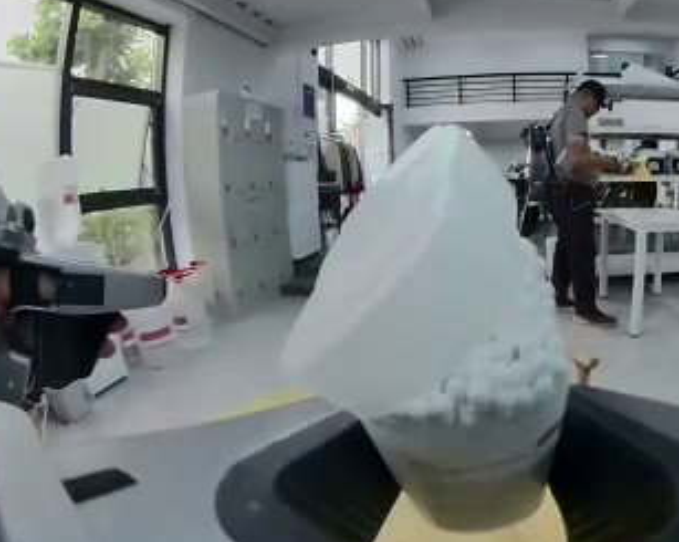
Q: Which object, pixel <456, 85> or pixel <235, 321>, has more distance to the camera?
A: pixel <456, 85>
Q: please estimate depth for pixel <304, 231>
Answer in m.
A: 3.95 m
Q: I'm trying to figure out if pixel <220, 332> or pixel <270, 129> is closer to the camera. Which?
A: pixel <220, 332>
Q: Does the camera see pixel <635, 178> from a shorter distance than pixel <299, 277>?
A: yes
Q: Report the point-to-point distance between pixel <635, 178> and pixel <270, 129>. Answer in m.
A: 3.46 m
